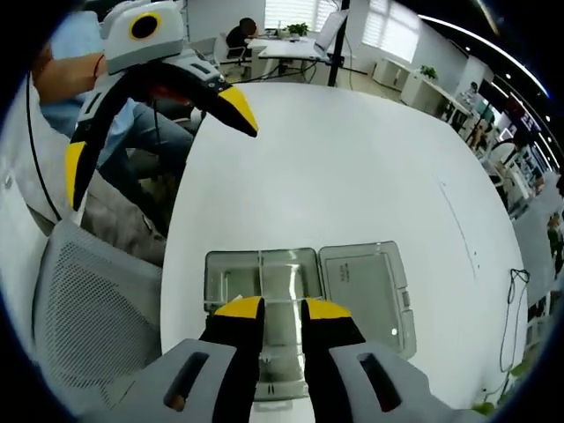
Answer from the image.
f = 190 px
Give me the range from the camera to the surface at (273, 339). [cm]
I'd say 17.6 cm.
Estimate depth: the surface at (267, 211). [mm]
About 265 mm from the camera.
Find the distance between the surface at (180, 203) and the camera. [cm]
26.3 cm, roughly.
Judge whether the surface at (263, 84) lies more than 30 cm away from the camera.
yes
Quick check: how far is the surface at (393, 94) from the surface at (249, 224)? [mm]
Just about 4385 mm.
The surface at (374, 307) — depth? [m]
Roughly 0.178 m from the viewpoint.
